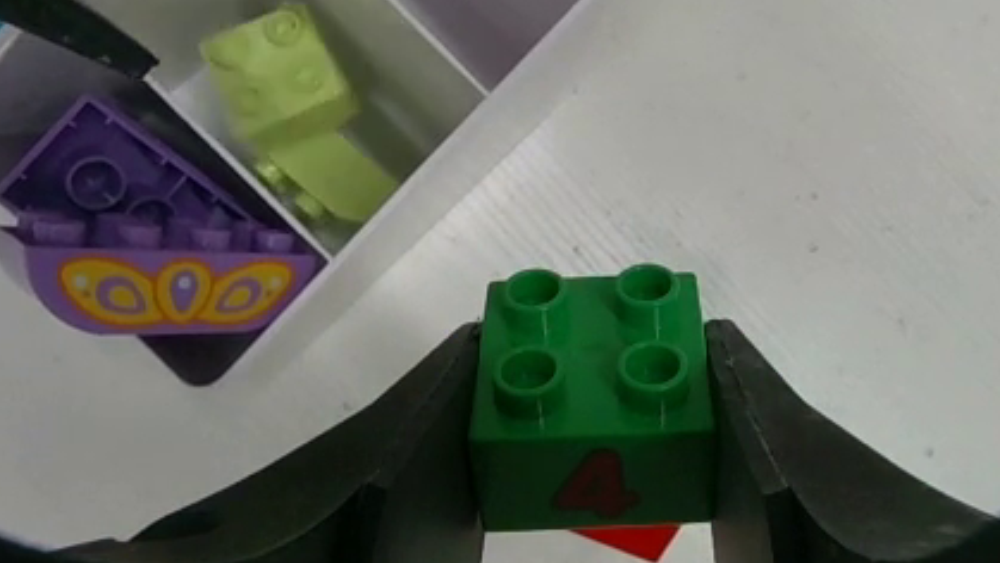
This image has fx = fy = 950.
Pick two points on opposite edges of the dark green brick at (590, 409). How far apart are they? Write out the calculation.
True span: about 3.5 cm
Edges: (585, 280), (596, 525)
Span in pixels = sqrt((596 - 585)^2 + (525 - 280)^2) = 245 px
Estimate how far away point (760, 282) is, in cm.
33.8
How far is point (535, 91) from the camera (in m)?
0.328
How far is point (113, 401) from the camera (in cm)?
29.2
